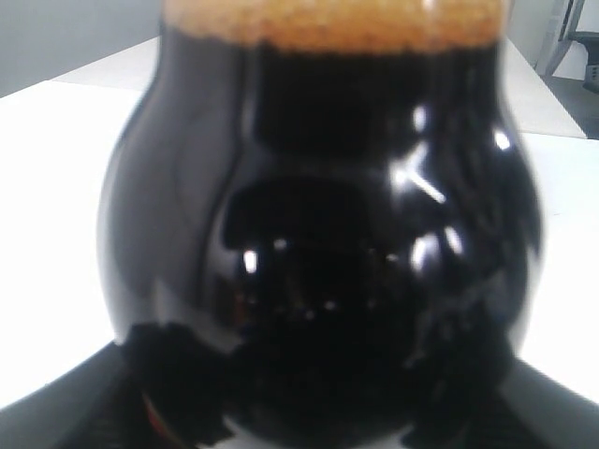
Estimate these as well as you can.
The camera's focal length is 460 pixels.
The surface at (597, 100) lies at roughly 136.5 cm from the camera.
Of the surface at (519, 63) and the surface at (570, 157), the one farther from the camera is the surface at (519, 63).
Relative to the camera, the surface at (103, 87) sits at a depth of 60.9 cm.
When the surface at (561, 398) and the surface at (15, 79) are compared by distance to the camera, the closer is the surface at (561, 398).
A straight line from the surface at (519, 63) to the surface at (570, 157) would be 39.4 cm long.
The surface at (118, 33) sits 127.9 cm from the camera.
